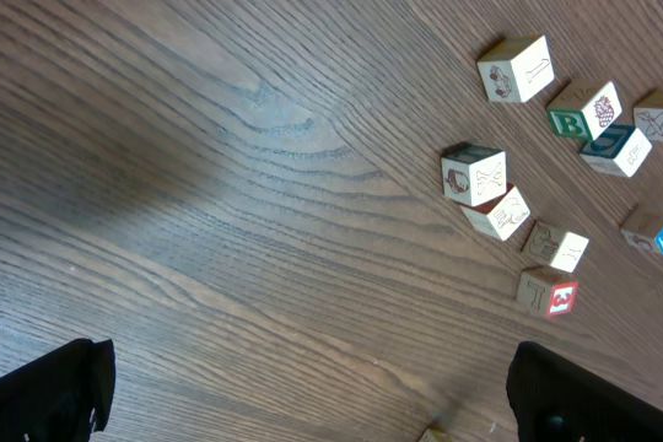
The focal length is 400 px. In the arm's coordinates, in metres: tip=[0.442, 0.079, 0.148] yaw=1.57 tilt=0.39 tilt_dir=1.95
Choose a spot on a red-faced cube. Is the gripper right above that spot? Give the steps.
Red-faced cube: at (546, 286)
Spot straight below the gripper: (201, 203)
Error right in the picture: about 0.273 m
Error up in the picture: about -0.088 m
Picture right, in the arm's axes = (cos(yaw), sin(yaw)) = (cos(1.57), sin(1.57)) = (0.001, 1.000)
Picture up, in the arm's axes = (-sin(yaw), cos(yaw)) = (-1.000, 0.001)
Move = error right * picture right + error up * picture up = 0.273 * (0.001, 1.000) + (-0.088) * (-1.000, 0.001) = (0.088, 0.273) m
Goal = tip + move = (0.442, 0.079) + (0.088, 0.273) = (0.530, 0.352) m
Distance to move = sqrt(0.088^2 + 0.273^2) = 0.287 m
Lined up (within 0.02 m)? 0.287 >= 0.02, so no
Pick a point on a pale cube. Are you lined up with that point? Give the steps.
Pale cube: at (585, 108)
Spot straight below the gripper: (201, 203)
Error right in the picture: about 0.261 m
Error up in the picture: about 0.055 m
Picture right, in the arm's axes = (cos(yaw), sin(yaw)) = (cos(1.57), sin(1.57)) = (0.001, 1.000)
Picture up, in the arm's axes = (-sin(yaw), cos(yaw)) = (-1.000, 0.001)
Move = error right * picture right + error up * picture up = 0.261 * (0.001, 1.000) + 0.055 * (-1.000, 0.001) = (-0.055, 0.261) m
Goal = tip + move = (0.442, 0.079) + (-0.055, 0.261) = (0.387, 0.340) m
Distance to move = sqrt((-0.055)^2 + 0.261^2) = 0.267 m
Lined up (within 0.02 m)? 0.267 >= 0.02, so no
